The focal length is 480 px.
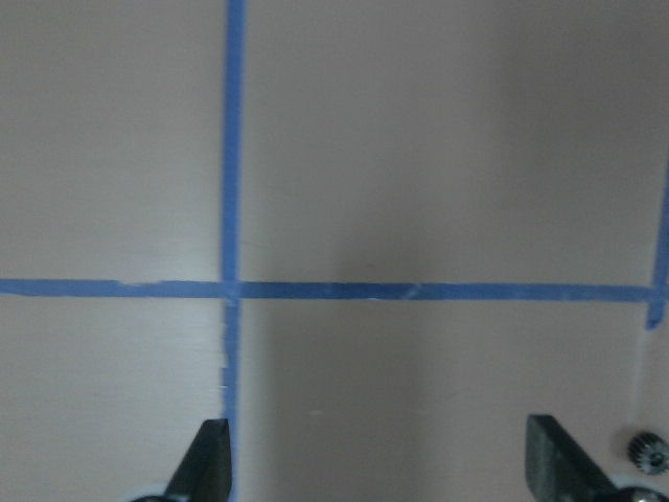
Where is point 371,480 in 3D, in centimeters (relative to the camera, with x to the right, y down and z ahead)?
(2.2, 14.3, 30.5)

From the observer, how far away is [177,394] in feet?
0.987

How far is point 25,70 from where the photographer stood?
28.0 cm

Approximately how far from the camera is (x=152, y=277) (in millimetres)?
293

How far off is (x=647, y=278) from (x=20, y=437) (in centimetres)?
39.9

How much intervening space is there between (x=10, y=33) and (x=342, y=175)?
20.8cm

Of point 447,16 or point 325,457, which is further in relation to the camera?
point 325,457

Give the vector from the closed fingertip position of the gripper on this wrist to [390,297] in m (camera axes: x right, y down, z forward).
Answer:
(0.019, -0.031, 0.131)

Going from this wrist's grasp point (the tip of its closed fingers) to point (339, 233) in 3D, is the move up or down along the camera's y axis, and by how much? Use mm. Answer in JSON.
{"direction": "up", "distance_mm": 69}

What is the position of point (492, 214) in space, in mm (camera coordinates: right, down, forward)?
(91, -22, 284)

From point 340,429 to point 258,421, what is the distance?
0.167 feet

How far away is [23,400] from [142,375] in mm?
79

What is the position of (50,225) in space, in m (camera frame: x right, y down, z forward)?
(-0.172, -0.017, 0.290)

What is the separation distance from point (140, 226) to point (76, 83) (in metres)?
0.090

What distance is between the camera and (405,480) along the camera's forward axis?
0.999 feet

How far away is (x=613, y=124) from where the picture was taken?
0.277 metres

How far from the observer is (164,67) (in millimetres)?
279

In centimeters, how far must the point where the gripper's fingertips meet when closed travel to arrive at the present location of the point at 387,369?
13.8

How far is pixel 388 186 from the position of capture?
0.284m

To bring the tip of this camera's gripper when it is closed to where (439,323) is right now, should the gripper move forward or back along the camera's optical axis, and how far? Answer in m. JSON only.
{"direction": "forward", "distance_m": 0.132}

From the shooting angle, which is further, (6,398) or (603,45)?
(6,398)

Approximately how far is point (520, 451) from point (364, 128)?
0.720 ft

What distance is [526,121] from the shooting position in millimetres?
278

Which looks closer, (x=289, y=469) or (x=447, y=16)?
(x=447, y=16)

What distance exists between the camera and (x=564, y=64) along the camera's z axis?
274 mm
